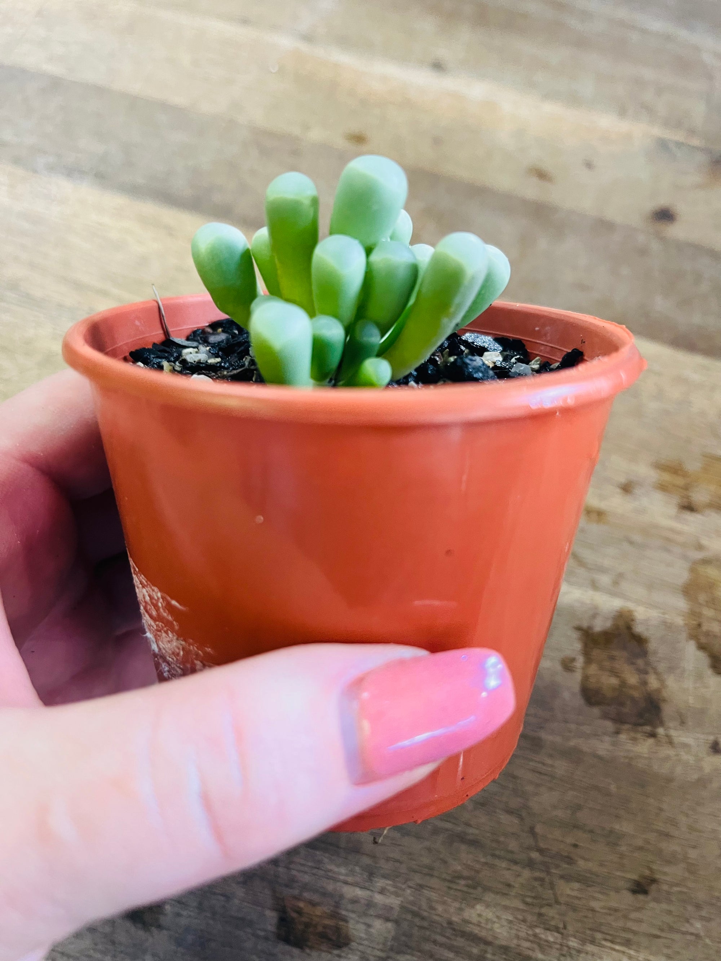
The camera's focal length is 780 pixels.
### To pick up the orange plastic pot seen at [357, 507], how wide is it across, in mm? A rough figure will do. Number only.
56

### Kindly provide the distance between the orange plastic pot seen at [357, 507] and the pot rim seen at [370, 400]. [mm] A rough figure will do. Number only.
14

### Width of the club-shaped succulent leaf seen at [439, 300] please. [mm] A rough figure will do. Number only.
6

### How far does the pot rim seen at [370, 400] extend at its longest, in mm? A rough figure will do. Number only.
63

